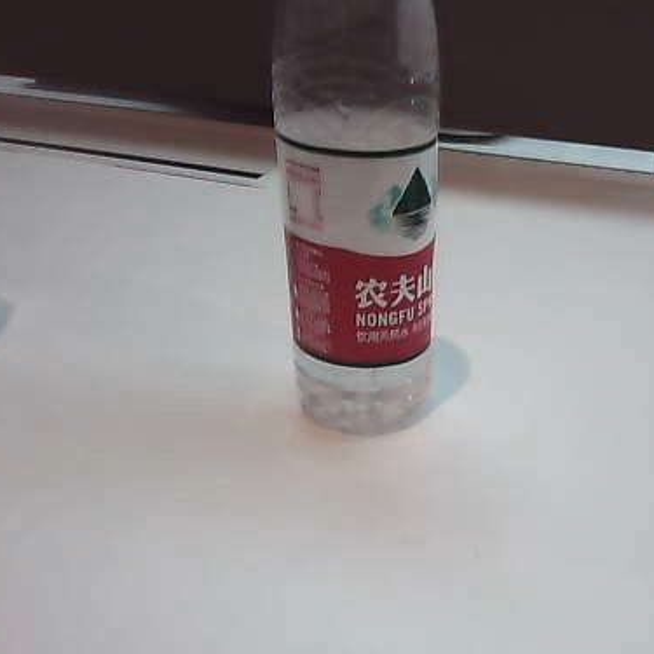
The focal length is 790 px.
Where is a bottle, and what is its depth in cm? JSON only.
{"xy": [353, 74], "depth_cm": 27.6}
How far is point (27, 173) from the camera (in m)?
0.636
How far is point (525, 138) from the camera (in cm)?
74.7
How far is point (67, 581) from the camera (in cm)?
28.6
